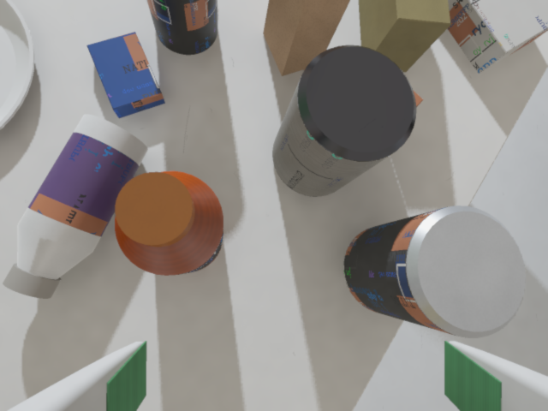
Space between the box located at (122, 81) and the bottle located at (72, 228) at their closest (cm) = 1.8
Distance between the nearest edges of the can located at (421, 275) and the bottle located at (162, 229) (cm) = 10.3
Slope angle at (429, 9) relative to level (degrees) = 0
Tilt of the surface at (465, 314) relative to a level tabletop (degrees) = 0
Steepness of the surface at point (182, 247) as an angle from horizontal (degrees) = 63
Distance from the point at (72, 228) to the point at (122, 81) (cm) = 12.5
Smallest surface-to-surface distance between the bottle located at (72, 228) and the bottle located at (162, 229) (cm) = 2.6
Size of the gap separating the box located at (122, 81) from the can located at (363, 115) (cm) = 9.9
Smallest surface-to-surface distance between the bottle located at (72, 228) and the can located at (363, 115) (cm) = 9.9
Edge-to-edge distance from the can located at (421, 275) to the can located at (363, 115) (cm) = 4.1
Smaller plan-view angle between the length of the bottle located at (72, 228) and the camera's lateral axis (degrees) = 67
